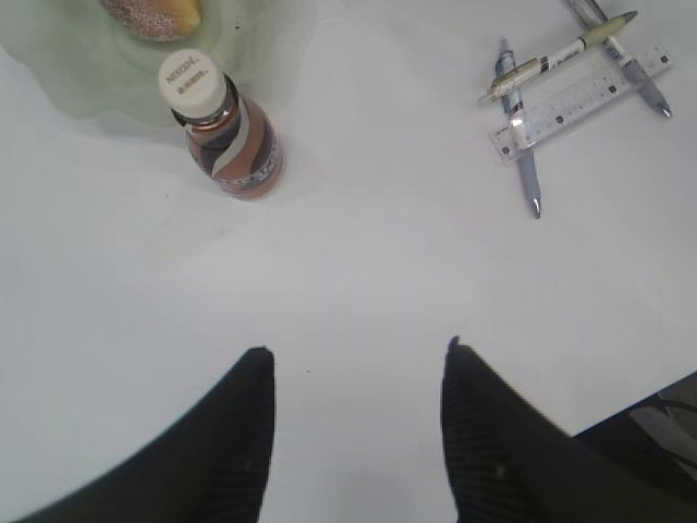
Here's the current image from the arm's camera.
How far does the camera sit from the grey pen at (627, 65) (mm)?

435 mm

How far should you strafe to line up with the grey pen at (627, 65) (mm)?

219 mm right

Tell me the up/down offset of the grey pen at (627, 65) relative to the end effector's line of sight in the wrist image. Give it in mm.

50 mm up

